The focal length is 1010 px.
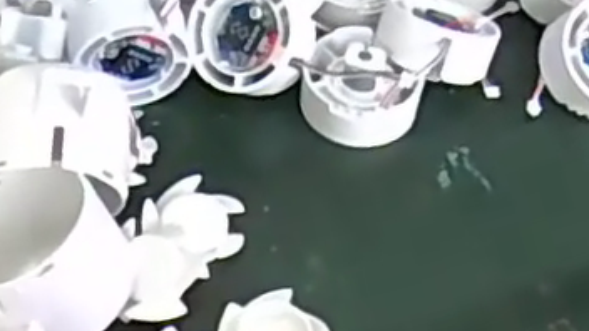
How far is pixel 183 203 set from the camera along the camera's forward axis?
1.363 ft

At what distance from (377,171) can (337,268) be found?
0.057 meters

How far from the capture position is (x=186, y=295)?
0.396 metres

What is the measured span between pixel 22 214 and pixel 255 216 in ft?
0.321

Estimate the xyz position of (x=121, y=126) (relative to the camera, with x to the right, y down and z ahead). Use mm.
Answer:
(-68, -15, 391)

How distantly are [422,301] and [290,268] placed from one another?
5.5 centimetres

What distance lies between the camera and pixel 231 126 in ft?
1.544

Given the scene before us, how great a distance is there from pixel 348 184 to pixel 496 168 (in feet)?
0.220

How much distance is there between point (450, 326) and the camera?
1.348 ft

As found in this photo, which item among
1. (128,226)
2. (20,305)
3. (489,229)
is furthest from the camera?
(489,229)

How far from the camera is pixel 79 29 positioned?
17.14 inches

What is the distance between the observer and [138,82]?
0.451 metres

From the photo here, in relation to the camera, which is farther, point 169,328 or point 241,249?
point 241,249

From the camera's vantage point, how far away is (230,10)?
0.452 m

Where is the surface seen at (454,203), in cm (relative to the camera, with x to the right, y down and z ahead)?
(6.9, 1.6, 44.6)

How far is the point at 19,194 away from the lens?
0.384 meters

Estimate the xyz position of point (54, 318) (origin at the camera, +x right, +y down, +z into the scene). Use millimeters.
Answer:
(-87, 55, 363)

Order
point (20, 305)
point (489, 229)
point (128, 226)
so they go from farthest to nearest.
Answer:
point (489, 229) → point (128, 226) → point (20, 305)

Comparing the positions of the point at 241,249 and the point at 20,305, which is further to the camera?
the point at 241,249

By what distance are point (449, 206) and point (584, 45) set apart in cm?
9.8

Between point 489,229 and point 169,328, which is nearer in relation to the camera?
point 169,328

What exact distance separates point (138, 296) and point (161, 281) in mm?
11

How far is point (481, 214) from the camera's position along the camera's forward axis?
0.443 metres
